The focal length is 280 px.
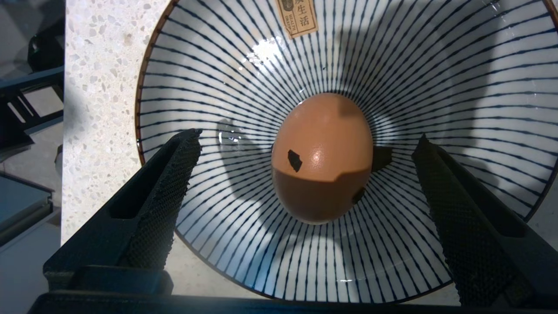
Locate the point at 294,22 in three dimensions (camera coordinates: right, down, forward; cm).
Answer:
(0.6, -5.7, 11.8)

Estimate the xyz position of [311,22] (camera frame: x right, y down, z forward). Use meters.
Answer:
(0.013, -0.057, 0.118)

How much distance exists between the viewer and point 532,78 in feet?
0.35

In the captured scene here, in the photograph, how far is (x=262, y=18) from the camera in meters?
0.12

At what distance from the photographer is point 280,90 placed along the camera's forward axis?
0.434 feet

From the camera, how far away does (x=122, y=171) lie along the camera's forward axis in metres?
0.17

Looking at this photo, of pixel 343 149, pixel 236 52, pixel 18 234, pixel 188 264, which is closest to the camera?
pixel 343 149

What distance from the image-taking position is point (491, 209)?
84 mm

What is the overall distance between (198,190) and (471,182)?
12.1 centimetres

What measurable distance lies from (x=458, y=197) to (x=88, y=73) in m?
0.18

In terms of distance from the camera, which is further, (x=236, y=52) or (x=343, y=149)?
(x=236, y=52)

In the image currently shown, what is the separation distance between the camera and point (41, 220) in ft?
3.60

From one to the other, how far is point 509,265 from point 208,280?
18.2 cm

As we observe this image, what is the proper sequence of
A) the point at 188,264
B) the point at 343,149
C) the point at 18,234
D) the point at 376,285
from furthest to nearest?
the point at 18,234 > the point at 188,264 > the point at 376,285 > the point at 343,149

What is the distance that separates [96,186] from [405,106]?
0.19 metres

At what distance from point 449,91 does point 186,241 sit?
146 millimetres

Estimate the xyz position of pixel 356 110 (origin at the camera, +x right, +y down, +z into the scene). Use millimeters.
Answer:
(29, -18, 108)

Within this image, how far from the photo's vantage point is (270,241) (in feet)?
0.54

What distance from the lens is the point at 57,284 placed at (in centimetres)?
6.1

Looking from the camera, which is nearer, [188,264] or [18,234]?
[188,264]

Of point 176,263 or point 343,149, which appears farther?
point 176,263

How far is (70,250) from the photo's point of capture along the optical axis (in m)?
0.07

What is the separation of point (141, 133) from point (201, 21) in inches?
2.16
